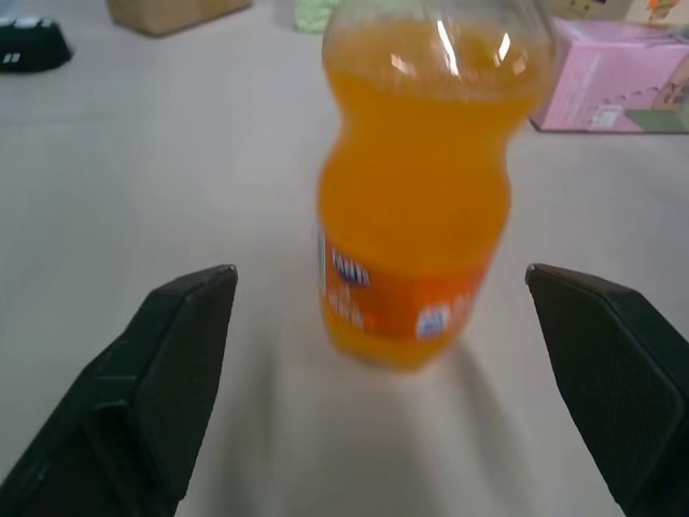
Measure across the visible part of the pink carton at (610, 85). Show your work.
Real span: about 6.8 cm
Opposite edges: (610, 131), (612, 21)
Span in the image = sqrt((612 - 610)^2 + (131 - 21)^2) = 110 px
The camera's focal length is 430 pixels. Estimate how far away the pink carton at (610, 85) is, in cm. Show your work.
Distance = focal length * real span / span in the image = 430 * 6.8 / 110 = 26.6 cm
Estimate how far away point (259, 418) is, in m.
0.14
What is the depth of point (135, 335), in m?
0.07
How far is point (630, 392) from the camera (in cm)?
6.5
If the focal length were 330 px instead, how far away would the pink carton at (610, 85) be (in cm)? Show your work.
Distance = focal length * real span / span in the image = 330 * 6.8 / 110 = 20.4 cm
